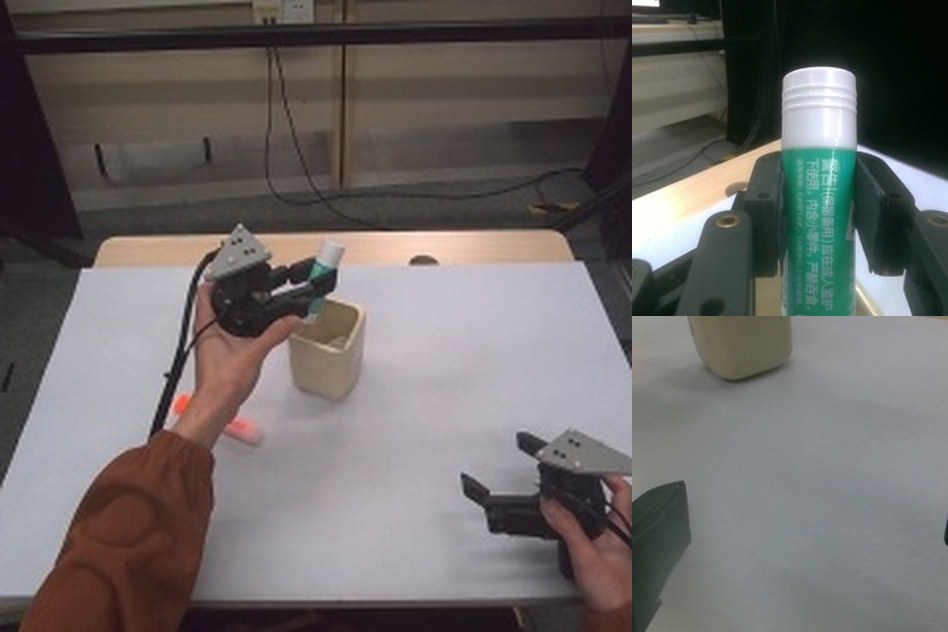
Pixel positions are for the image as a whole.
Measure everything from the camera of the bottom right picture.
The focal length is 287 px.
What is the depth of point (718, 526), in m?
0.15
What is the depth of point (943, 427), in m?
0.20
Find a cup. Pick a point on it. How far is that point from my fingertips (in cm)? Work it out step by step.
Where the fingertips would meet: pixel (813, 490), depth ≈ 11.2 cm
Cup: pixel (740, 347), depth ≈ 24.0 cm
Ahead = object depth − fingertip depth = 24.0 − 11.2 = 12.8 cm
Right of the fingertips ≈ -5.1 cm
Down from the fingertips ≈ -11.3 cm
Straight-line distance = √(ahead² + right² + down²) = √(12.8² + (-5.1)² + (-11.3)²) = 17.8 cm
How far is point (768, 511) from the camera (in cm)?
15.9
